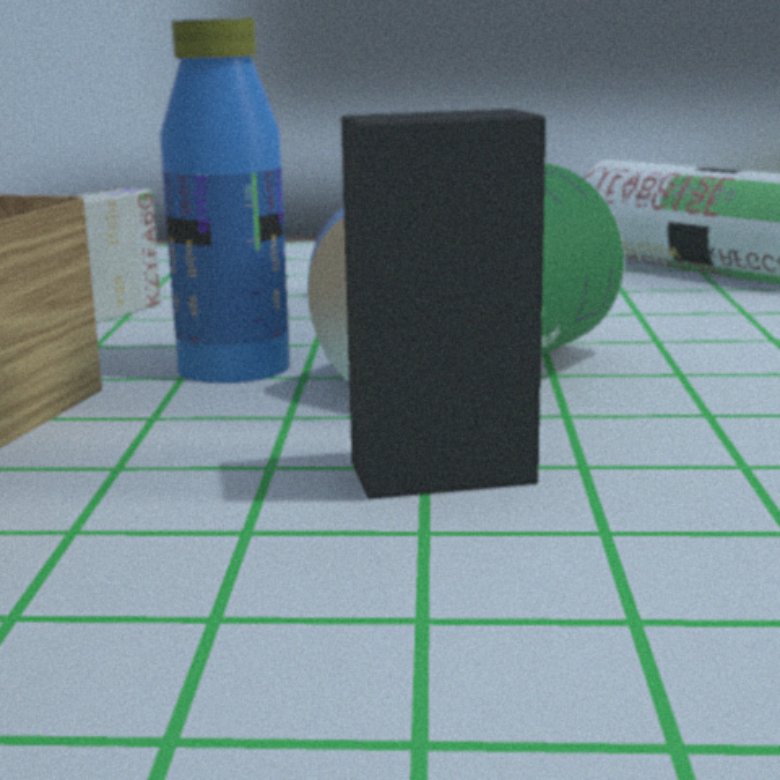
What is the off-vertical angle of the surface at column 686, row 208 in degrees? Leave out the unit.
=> 21
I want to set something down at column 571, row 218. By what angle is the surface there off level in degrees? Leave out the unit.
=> 54
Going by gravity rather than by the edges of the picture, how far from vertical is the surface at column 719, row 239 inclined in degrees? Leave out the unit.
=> 8
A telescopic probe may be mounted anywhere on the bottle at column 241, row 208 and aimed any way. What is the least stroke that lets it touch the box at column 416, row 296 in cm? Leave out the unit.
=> 9.8
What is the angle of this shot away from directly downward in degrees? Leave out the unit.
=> 72
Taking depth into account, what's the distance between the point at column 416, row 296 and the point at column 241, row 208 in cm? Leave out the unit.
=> 12.9
